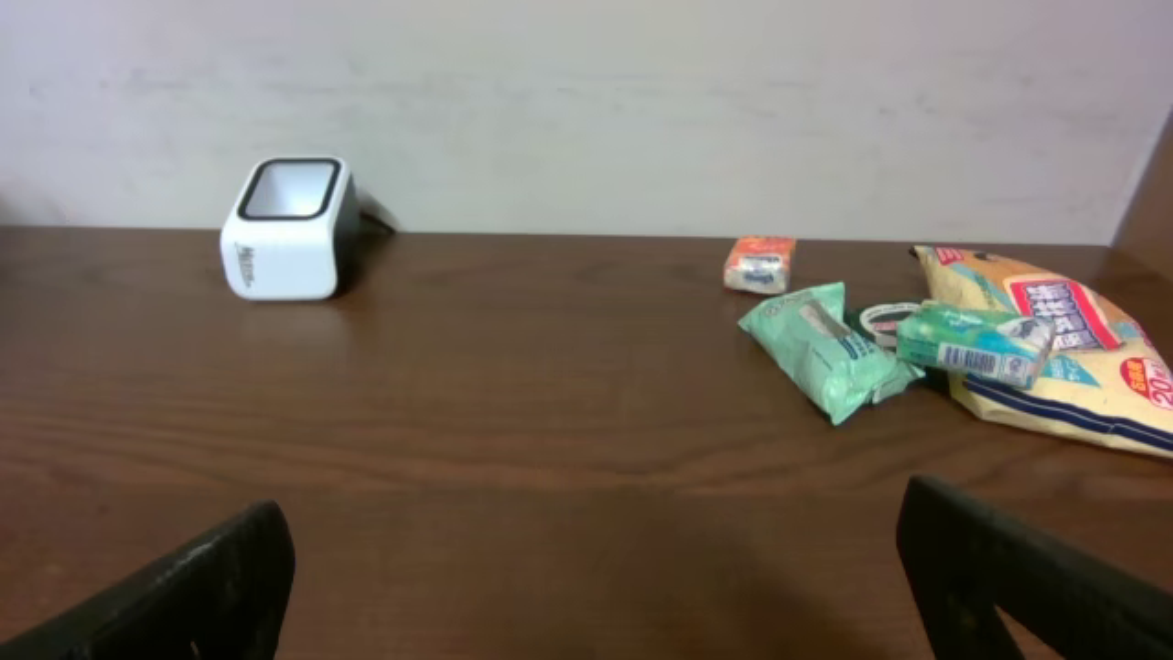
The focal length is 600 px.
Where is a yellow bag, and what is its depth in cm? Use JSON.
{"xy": [1096, 400], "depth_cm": 34.5}
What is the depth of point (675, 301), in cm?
49.7
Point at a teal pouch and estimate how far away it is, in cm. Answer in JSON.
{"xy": [849, 374], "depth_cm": 36.3}
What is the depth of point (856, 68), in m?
0.531
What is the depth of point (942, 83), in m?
0.537
